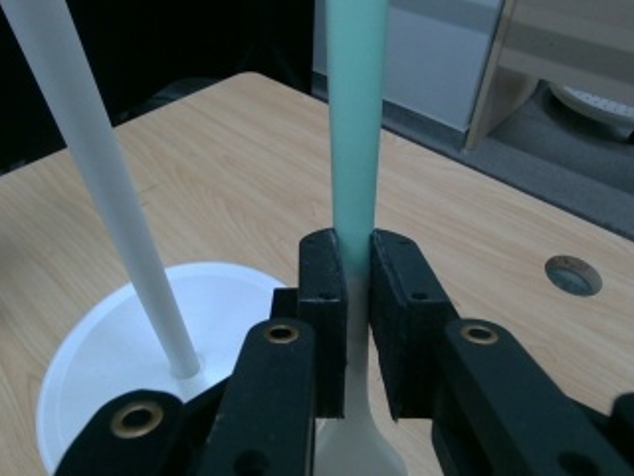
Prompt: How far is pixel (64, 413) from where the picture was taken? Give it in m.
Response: 0.296 meters

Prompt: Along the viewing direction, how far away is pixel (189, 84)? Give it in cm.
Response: 174.4 centimeters

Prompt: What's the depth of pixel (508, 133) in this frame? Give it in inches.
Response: 63.1 inches

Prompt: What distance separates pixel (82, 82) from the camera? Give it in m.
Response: 0.155 meters

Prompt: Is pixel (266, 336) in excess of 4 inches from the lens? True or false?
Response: False

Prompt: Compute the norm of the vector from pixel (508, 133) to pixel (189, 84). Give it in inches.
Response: 49.8 inches

